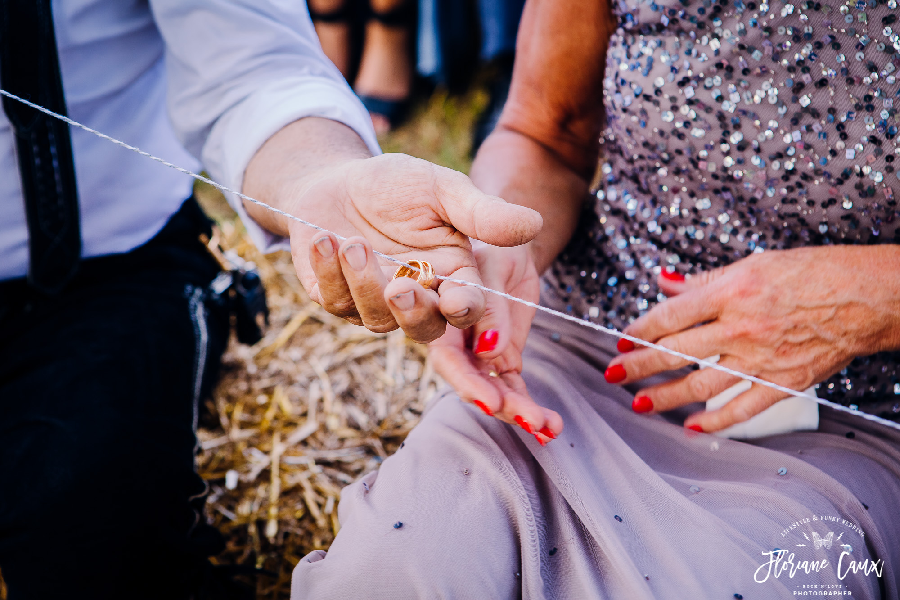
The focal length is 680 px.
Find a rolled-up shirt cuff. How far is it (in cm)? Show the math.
Location: (270, 121)
Edges: (221, 182), (342, 83)
Apparent size = sqrt((342 - 221)**2 + (182 - 83)**2) = 156 px
Actual size ~ 9.5 cm
Depth = focal length * actual size / apparent size = 680 * 9.5 / 156 = 41.4 cm
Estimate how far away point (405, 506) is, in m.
0.318
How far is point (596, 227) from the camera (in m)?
0.440
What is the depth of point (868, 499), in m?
0.337
